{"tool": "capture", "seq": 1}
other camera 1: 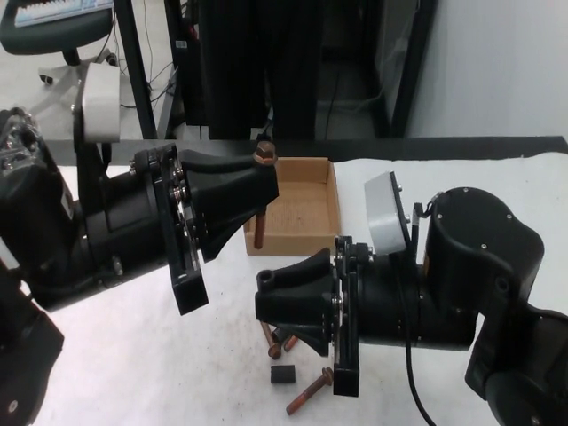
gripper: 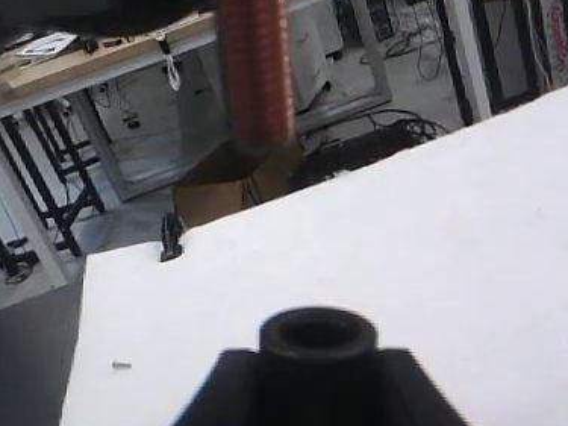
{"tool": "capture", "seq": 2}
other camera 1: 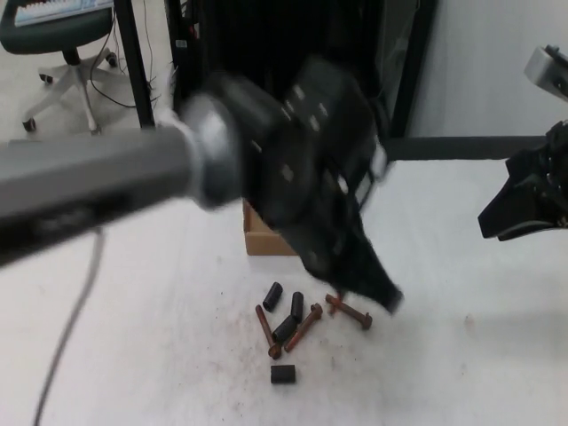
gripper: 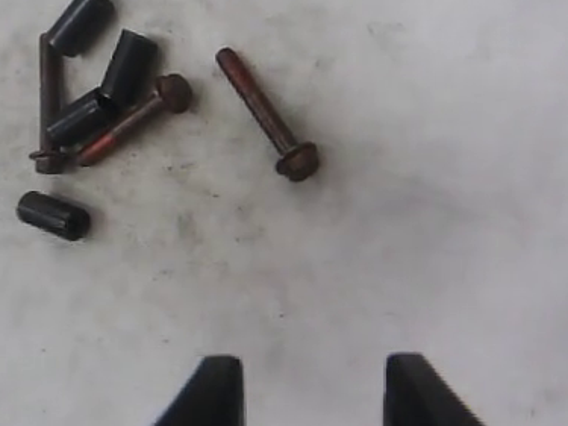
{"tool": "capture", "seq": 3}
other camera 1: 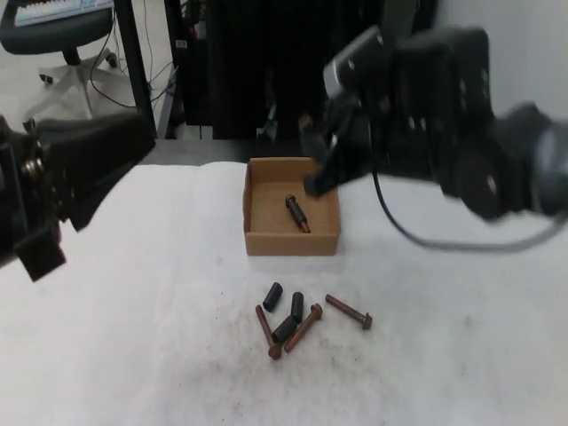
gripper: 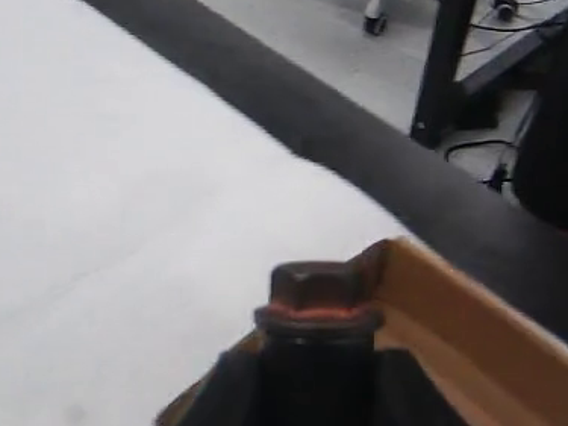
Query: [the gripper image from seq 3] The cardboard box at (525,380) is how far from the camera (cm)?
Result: 32.1
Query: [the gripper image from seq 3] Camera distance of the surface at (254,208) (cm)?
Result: 42.7
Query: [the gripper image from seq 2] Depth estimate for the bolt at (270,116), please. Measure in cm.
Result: 33.6
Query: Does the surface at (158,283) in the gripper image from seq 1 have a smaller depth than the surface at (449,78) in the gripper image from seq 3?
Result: yes
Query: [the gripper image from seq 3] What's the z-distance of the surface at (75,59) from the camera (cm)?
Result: 51.1
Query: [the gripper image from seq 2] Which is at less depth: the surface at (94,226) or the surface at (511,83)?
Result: surface at (511,83)
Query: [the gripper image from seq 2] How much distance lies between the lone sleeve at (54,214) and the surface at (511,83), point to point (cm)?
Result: 23.0
